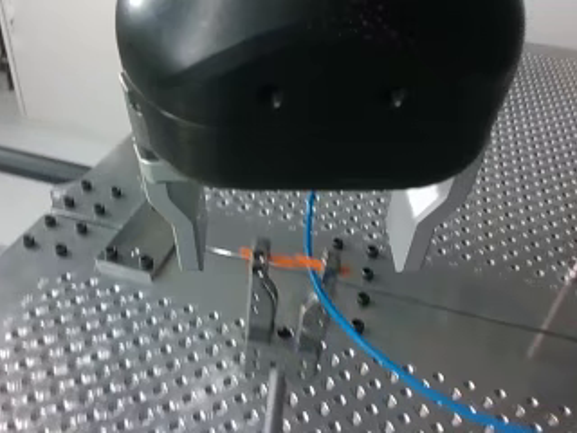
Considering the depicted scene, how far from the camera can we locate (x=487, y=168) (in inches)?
24.04

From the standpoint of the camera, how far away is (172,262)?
0.438 metres

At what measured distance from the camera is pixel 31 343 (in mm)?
358

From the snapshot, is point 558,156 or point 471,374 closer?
point 471,374

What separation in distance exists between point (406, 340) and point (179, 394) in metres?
0.165

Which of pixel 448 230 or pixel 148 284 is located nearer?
pixel 148 284

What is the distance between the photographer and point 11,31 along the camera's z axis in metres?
1.733

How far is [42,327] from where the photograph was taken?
0.371 m

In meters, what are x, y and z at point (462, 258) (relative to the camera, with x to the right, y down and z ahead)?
(0.149, 0.037, 0.478)

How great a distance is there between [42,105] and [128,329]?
5.665ft

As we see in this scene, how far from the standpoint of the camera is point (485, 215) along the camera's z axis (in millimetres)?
535

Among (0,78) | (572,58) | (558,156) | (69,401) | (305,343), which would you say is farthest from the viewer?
(0,78)

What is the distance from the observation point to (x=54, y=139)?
1890mm

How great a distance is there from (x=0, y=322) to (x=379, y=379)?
0.862ft

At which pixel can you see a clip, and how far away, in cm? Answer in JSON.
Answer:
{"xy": [258, 293], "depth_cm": 21.1}

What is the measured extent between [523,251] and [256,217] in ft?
0.777

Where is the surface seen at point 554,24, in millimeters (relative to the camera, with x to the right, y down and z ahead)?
(549, -397, 1181)

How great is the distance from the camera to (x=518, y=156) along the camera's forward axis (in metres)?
0.640
